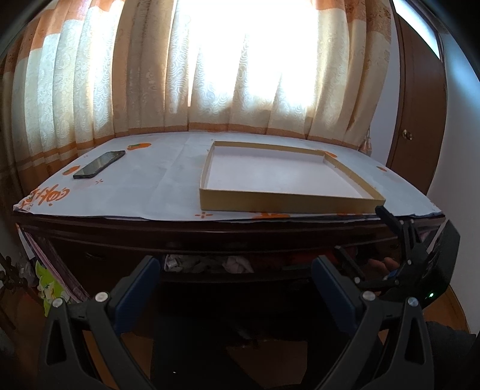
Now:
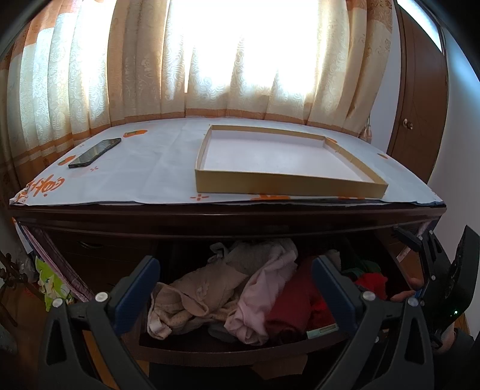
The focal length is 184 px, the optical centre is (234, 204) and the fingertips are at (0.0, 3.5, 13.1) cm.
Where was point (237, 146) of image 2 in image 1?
[239, 163]
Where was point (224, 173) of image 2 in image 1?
[228, 192]
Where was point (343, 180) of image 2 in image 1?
[342, 197]
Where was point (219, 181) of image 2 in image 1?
[222, 200]
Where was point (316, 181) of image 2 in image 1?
[315, 200]
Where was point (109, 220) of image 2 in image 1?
[114, 234]
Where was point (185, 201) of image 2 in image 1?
[189, 218]
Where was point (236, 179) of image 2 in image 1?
[238, 198]
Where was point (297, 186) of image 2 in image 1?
[297, 205]
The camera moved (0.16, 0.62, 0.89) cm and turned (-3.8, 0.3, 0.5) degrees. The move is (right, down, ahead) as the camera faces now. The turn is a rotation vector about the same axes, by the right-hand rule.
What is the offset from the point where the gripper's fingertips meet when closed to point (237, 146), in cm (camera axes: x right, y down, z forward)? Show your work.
Same point in image 1: (239, 163)
Lens distortion: small
With the camera's turn undone = (239, 163) rotated by (3.8, -0.3, -0.5) degrees = (238, 150)
Disparity in y = 150 - 146 = 4 px, too small to triangulate
Depth by eye ≈ 33.1 cm
Right of the camera ≈ 0.5 cm
Down from the camera ≈ -10.8 cm
Offset = (right, down, depth) - fingertips = (0.5, -10.8, 33.1) - (0.0, 3.5, 13.1) = (0.5, -14.3, 20.0) cm
Between the fingers? no
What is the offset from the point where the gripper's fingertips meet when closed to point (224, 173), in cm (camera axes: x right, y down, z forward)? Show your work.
Same point in image 1: (228, 192)
Lens distortion: small
With the camera's turn undone = (228, 192) rotated by (3.8, -0.3, -0.5) degrees = (227, 180)
Disparity in y = 180 - 173 = 7 px, too small to triangulate
Depth by eye ≈ 18.8 cm
Right of the camera = (x - centre x) · depth / focal length = (224 - 234) · 18.8 / 184 = -1.0 cm
Down from the camera = (y - centre y) · depth / focal length = (173 - 204) · 18.8 / 184 = -3.2 cm
Offset = (right, down, depth) - fingertips = (-1.0, -3.2, 18.8) - (0.0, 3.5, 13.1) = (-1.0, -6.7, 5.7) cm
Between the fingers? no
